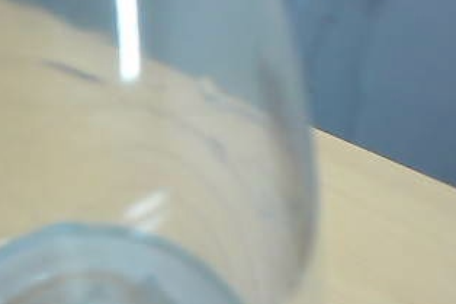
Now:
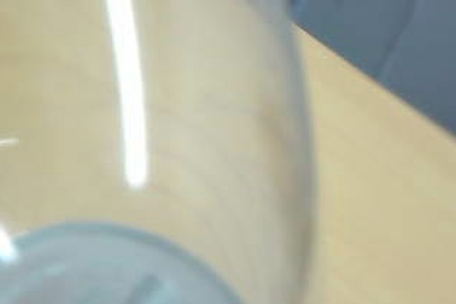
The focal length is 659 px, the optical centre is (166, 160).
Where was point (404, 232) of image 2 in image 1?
[325, 217]
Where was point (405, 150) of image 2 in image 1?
[322, 160]
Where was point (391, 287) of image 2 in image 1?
[316, 257]
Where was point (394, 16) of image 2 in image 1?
[342, 101]
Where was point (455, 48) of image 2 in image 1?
[404, 119]
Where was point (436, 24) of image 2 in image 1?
[381, 100]
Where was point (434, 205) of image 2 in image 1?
[353, 197]
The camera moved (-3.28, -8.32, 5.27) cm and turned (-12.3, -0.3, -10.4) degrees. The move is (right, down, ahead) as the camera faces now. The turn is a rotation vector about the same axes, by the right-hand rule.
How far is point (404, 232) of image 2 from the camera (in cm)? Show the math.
Same point in image 1: (325, 217)
Lens distortion: small
Without the rotation = (325, 217) rotated by (12.3, 0.3, 10.4) degrees = (329, 104)
Disparity in y = 104 - 232 = -128 px
Pixels from centre = 104 - 160 = -56 px
Depth = (focal length * move down - pixels from centre * move ahead) / disparity = (659 * (-8.32) - (-56) * 5.27) / (-128) = (-5482.88 - (-295.12)) / (-128) = -5187.76 / (-128) = 40.5 cm
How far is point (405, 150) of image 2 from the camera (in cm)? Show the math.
Same point in image 1: (322, 160)
Lens distortion: small
Without the rotation = (322, 160) rotated by (12.3, 0.3, 10.4) degrees = (339, 47)
Disparity in y = 47 - 150 = -103 px
Pixels from centre = 47 - 160 = -113 px
Depth = (focal length * move down - pixels from centre * move ahead) / disparity = (659 * (-8.32) - (-113) * 5.27) / (-103) = (-5482.88 - (-595.51)) / (-103) = -4887.37 / (-103) = 47.5 cm
